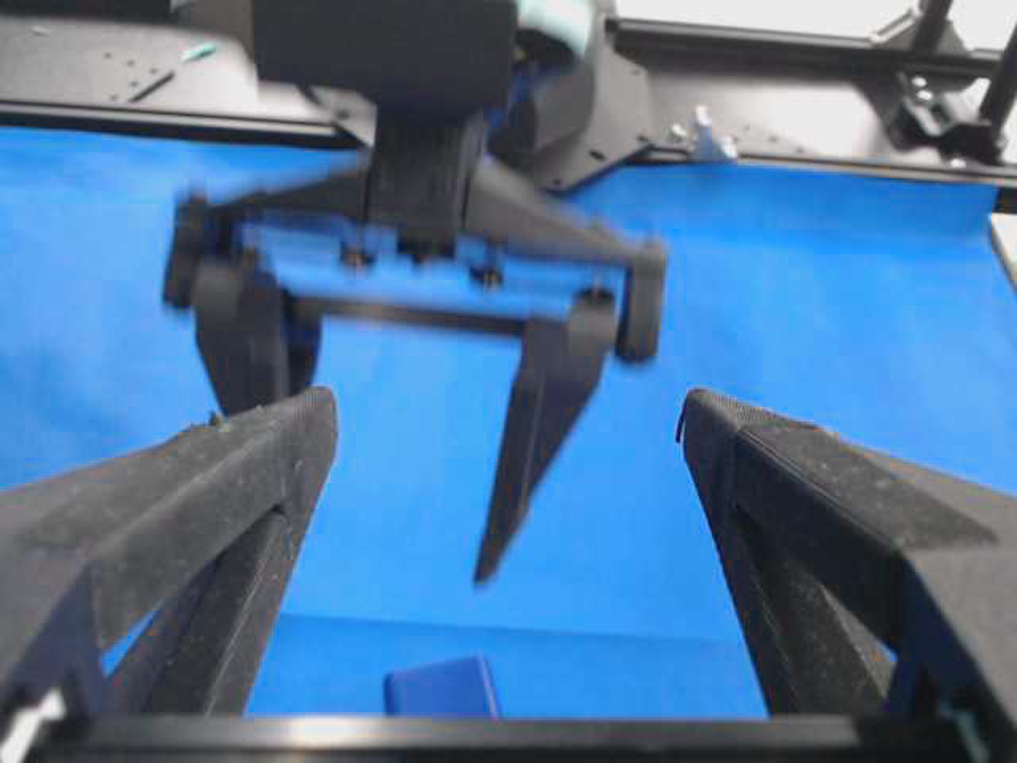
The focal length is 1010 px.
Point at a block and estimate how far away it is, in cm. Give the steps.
Pixel: (440, 685)
Edges: (383, 686), (493, 686)
Apparent size = 493 - 383 = 110 px
Actual size ≈ 4.1 cm
Depth = focal length * actual size / apparent size = 1010 * 4.1 / 110 = 37.6 cm
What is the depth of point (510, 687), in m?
0.407
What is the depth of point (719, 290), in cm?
57.9
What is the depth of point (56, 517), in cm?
10.1
